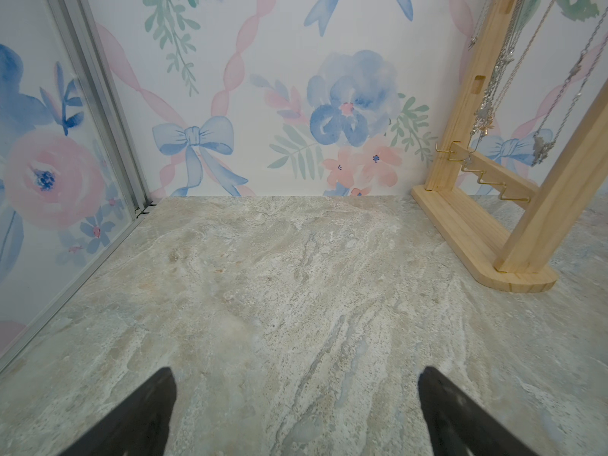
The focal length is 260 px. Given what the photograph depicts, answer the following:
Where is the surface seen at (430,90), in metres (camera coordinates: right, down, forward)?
(0.209, -0.213, 0.428)

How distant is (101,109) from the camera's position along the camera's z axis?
0.40 metres

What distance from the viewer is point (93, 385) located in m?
0.20

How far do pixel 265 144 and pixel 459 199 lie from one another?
1.145ft

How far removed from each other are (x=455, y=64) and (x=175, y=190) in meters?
0.53

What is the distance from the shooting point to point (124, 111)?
420 millimetres

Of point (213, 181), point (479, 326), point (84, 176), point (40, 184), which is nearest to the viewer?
point (479, 326)

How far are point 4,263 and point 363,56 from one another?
525 mm

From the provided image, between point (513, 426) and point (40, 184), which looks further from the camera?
point (40, 184)

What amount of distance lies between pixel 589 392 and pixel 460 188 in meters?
0.37

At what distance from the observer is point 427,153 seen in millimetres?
479

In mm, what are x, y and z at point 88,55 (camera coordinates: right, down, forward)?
(-312, -234, 365)

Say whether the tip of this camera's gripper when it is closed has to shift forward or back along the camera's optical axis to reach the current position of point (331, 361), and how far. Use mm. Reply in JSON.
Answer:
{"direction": "forward", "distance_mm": 126}

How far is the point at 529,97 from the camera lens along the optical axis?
441 millimetres

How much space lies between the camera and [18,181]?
11.48 inches

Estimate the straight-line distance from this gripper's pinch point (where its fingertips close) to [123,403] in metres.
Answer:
0.06

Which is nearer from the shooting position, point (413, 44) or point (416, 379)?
point (416, 379)

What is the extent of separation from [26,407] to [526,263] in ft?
1.57

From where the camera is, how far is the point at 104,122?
0.40 meters

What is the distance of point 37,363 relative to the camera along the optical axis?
0.709ft

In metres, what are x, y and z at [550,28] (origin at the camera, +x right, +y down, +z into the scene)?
(0.370, -0.281, 0.395)

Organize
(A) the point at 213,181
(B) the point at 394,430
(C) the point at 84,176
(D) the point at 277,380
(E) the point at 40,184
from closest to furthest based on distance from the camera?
1. (B) the point at 394,430
2. (D) the point at 277,380
3. (E) the point at 40,184
4. (C) the point at 84,176
5. (A) the point at 213,181

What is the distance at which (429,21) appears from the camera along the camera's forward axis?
38.3 cm

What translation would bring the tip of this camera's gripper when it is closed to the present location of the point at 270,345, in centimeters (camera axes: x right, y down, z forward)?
(-2.9, 5.0, 13.8)

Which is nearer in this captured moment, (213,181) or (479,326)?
(479,326)

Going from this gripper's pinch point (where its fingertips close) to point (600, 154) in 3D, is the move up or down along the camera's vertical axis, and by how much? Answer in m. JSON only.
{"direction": "up", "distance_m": 0.113}

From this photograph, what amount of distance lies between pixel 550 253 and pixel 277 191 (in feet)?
1.30
